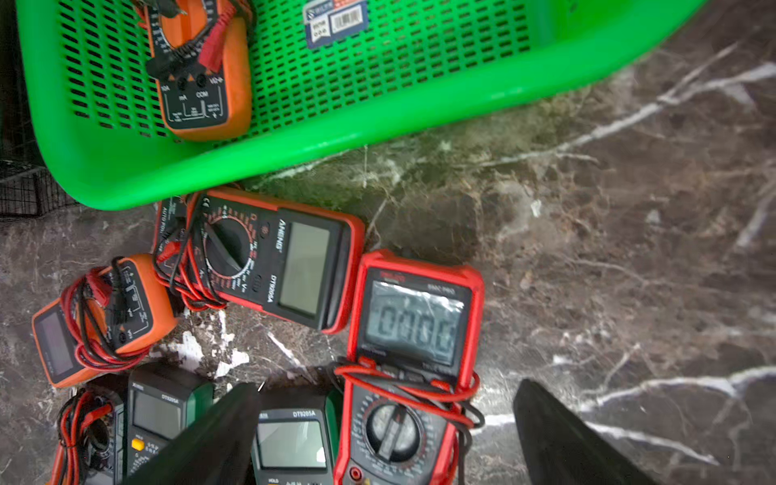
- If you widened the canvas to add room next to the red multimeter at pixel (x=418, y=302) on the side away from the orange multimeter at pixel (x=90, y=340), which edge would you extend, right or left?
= right
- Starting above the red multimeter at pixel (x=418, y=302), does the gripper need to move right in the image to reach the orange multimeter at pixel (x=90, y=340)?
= no
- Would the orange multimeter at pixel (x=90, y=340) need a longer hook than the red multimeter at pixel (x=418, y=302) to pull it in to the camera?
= yes
